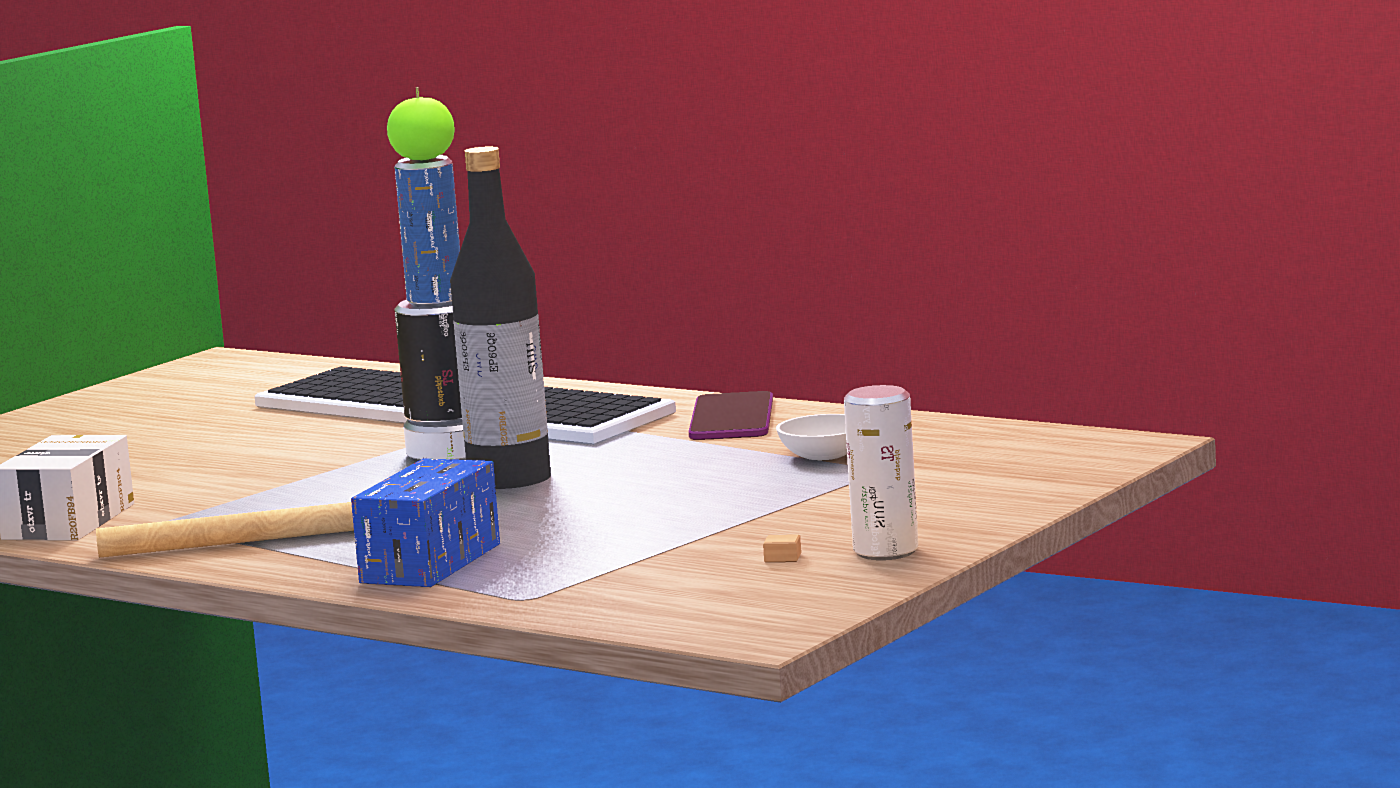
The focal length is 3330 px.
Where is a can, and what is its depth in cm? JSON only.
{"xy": [427, 229], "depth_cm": 304.3}
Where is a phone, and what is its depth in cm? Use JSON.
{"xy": [731, 415], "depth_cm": 315.8}
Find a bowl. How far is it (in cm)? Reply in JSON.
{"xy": [815, 436], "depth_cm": 296.8}
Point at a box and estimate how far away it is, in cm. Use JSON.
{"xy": [64, 487], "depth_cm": 289.9}
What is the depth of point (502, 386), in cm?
295.5
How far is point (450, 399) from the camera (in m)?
3.074
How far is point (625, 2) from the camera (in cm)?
552.3
